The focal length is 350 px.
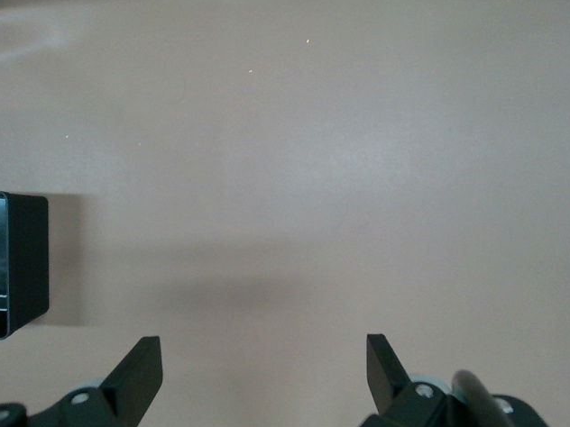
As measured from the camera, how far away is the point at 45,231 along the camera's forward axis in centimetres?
64.1

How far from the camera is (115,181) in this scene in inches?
25.36

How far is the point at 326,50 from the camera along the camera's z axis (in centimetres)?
60.7

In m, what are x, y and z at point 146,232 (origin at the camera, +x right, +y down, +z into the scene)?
(-0.256, 0.036, 0.647)

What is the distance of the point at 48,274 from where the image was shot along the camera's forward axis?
657mm

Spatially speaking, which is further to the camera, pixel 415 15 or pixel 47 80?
pixel 47 80

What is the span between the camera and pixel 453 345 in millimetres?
626

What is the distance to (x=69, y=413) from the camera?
9.8cm

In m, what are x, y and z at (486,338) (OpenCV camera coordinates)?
(0.364, 0.226, 0.622)

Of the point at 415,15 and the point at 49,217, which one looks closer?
the point at 415,15

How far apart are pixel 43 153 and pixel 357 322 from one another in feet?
2.166

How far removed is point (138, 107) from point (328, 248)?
0.429m

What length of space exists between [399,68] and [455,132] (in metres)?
0.150

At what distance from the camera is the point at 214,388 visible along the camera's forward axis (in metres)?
0.658

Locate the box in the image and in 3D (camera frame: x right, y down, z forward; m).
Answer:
[22, 262], at (-0.440, 0.082, 0.581)

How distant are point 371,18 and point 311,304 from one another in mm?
515

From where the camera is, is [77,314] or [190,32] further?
[77,314]

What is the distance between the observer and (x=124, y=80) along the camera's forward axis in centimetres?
63.1
